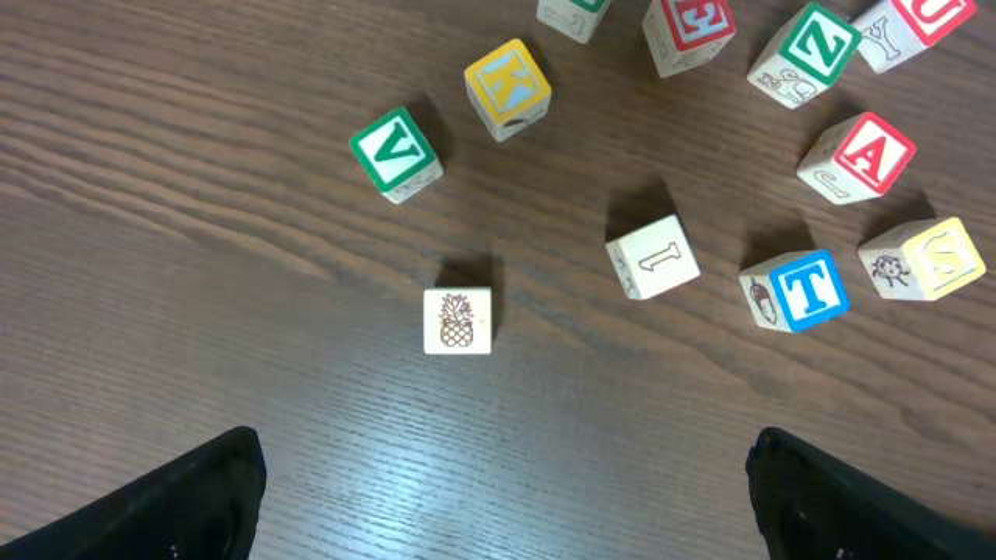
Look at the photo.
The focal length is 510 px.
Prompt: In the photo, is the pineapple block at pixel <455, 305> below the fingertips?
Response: No.

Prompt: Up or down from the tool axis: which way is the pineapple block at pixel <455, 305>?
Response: Down.

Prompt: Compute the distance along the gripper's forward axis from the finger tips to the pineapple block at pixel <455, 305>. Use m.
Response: 0.129 m.

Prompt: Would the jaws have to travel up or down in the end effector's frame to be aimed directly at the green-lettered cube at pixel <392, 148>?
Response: Up.

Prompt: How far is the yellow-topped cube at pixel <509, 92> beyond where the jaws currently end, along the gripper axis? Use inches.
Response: 6.8 in.

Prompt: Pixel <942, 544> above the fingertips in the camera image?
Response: No.

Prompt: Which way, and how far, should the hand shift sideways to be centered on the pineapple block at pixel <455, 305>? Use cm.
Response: 2.0 cm left.

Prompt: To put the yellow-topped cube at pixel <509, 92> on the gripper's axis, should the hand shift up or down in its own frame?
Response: Up.

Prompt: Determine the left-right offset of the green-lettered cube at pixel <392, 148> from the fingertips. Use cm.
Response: 4.9 cm left.

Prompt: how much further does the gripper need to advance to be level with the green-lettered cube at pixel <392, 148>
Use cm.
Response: 16.0 cm.

